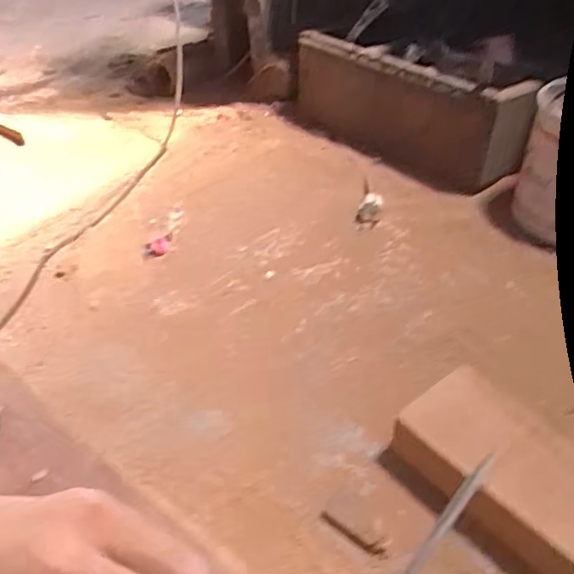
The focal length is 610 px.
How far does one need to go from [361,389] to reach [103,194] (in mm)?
635

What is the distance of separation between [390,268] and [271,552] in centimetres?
47.3

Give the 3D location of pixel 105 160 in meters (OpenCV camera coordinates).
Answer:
(-0.395, -0.277, 1.328)

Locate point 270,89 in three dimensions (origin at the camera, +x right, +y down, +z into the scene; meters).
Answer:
(-0.039, -0.459, 1.417)

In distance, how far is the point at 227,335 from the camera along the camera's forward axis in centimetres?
84.3

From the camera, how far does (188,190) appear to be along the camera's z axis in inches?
45.03

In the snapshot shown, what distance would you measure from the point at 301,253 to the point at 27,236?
503 millimetres

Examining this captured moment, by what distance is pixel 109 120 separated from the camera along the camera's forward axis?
1.454 metres

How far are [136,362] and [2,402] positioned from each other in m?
0.312

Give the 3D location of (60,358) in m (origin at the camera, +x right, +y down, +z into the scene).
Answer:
(-0.306, 0.097, 0.822)

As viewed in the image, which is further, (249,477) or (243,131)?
(243,131)

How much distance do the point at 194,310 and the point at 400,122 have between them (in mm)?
547

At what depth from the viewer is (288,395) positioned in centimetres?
75.5

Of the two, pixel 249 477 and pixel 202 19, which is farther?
pixel 202 19

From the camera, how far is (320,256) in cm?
95.0

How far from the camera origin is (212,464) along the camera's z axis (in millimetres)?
686

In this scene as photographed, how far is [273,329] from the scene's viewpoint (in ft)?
2.765

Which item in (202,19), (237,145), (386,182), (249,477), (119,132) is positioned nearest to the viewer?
(249,477)

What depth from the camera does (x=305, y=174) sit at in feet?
3.732

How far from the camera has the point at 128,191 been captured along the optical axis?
116.2cm

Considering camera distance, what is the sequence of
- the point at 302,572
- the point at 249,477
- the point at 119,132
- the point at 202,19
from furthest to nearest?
1. the point at 202,19
2. the point at 119,132
3. the point at 249,477
4. the point at 302,572

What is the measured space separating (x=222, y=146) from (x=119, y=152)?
0.247m

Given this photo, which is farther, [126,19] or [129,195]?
[126,19]
